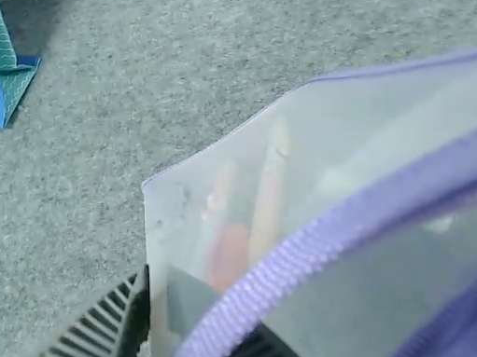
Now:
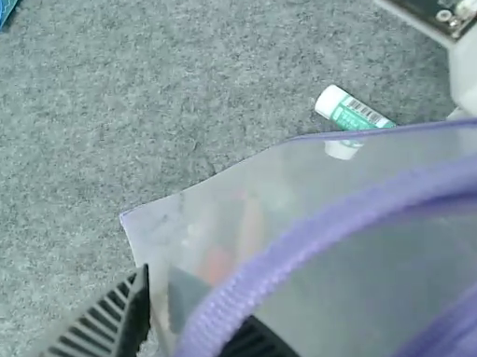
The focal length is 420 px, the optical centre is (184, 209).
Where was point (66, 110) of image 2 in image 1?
[68, 194]
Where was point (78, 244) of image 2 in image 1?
hidden
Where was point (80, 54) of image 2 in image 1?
[78, 142]
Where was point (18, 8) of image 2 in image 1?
[20, 107]
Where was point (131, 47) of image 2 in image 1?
[124, 131]
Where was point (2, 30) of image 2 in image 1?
[6, 127]
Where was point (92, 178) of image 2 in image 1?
[96, 255]
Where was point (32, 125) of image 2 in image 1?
[37, 210]
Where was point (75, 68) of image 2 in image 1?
[74, 155]
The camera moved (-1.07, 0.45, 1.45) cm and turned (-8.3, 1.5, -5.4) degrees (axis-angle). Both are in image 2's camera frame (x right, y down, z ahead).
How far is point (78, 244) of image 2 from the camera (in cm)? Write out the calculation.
Match in image 1: hidden, so can't triangulate
Depth by eye ≈ 30.7 cm
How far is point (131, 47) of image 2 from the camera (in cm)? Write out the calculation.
Match in image 1: (124, 131)
Lens distortion: small
With the camera's turn undone = (124, 131) rotated by (8.3, -1.5, 5.4) degrees = (121, 59)
Shift in y = 59 - 47 = 12 px
Pixels from centre = 59 - 209 = -150 px
Depth = (focal length * move down - pixels from centre * move ahead) / shift = (420 * 0.45 - (-150) * 1.45) / 12 = (189 - (-217.5)) / 12 = 406.5 / 12 = 33.9 cm
